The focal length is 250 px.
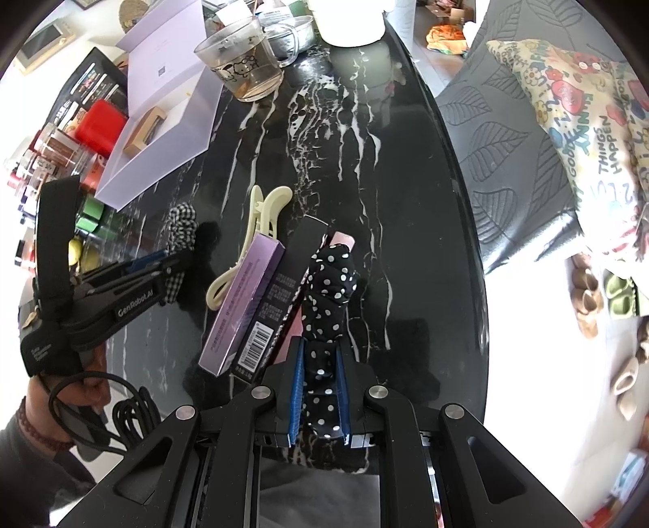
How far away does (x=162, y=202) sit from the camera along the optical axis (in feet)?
0.886

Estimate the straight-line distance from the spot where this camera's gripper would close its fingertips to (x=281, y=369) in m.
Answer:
0.042

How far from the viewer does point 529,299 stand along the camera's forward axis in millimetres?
235

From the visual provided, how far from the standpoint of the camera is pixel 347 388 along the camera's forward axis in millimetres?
79

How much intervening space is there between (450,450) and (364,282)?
0.418 ft

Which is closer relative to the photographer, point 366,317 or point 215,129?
point 366,317

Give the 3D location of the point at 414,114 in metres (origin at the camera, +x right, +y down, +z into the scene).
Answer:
(0.091, -0.155, 0.189)

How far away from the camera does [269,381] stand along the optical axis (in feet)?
0.278

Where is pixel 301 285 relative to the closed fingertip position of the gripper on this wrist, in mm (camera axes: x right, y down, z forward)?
(-12, -32, 21)

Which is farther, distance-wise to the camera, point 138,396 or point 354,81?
point 354,81

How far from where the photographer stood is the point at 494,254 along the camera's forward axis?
0.280 m

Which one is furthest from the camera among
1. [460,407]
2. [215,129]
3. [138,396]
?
[215,129]

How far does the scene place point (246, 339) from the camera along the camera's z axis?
5.78 inches

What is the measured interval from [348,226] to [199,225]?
154mm

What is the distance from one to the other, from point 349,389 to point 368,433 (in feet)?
0.059

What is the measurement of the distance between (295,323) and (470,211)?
15.2 cm

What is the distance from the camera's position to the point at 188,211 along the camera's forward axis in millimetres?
208

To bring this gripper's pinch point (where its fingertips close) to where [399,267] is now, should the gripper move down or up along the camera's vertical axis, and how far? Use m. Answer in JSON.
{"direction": "up", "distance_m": 0.043}

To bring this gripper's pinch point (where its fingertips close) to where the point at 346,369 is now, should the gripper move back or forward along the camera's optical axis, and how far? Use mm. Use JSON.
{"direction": "back", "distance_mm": 40}

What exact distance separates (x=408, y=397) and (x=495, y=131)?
0.366 m

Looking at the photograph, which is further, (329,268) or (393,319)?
(393,319)

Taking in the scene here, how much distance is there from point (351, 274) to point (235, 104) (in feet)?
1.041

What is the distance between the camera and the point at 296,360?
0.314 feet

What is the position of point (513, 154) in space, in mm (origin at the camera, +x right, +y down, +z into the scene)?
(256, -161, 224)

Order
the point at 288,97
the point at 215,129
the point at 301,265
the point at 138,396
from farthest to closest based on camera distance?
the point at 215,129
the point at 288,97
the point at 138,396
the point at 301,265

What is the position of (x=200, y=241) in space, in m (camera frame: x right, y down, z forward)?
(-0.118, -0.036, 0.226)

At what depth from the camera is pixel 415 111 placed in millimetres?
190
